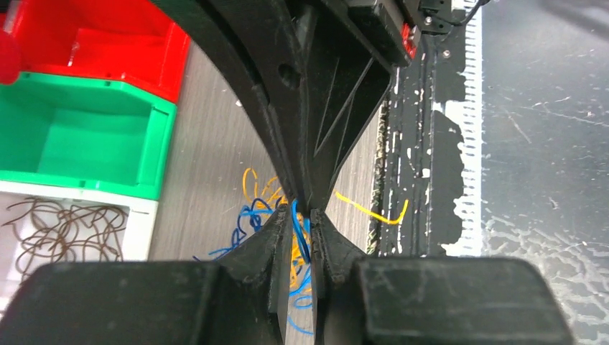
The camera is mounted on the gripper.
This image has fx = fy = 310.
What vertical direction in the picture is the red bin near <93, 43> from the green bin near <86, 136>, up or down?
Answer: up
The red bin near <93, 43> right of hand? Answer yes or no.
Answer: no
Does the green bin near <86, 136> lie to the left of the gripper? Answer yes or no.
Answer: yes
